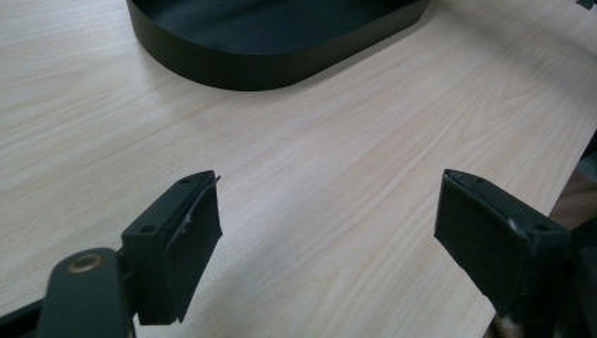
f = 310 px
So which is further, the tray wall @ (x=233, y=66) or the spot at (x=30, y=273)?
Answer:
the tray wall @ (x=233, y=66)
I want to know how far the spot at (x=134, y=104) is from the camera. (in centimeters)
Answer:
17.7 cm
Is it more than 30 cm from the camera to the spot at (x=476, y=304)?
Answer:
no
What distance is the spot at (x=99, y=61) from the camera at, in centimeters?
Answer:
18.7 cm
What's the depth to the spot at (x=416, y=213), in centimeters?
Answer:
17.9 cm
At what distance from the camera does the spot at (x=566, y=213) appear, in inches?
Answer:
10.9 in
